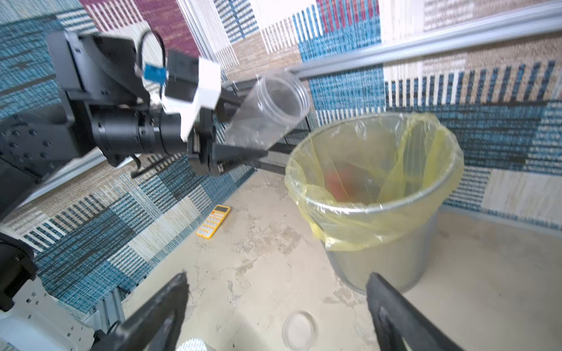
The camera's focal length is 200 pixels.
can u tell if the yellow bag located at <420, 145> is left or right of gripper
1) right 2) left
1
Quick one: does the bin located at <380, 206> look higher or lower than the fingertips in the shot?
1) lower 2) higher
2
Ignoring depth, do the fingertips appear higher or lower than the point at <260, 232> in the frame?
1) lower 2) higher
1
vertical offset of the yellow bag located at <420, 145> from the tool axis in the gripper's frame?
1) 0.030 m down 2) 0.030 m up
1
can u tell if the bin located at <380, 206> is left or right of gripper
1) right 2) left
1
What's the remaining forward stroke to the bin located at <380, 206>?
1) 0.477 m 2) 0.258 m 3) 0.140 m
3
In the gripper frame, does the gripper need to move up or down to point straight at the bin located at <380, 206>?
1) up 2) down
2
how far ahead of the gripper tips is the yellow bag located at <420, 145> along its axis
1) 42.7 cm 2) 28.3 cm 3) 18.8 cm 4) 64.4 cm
2
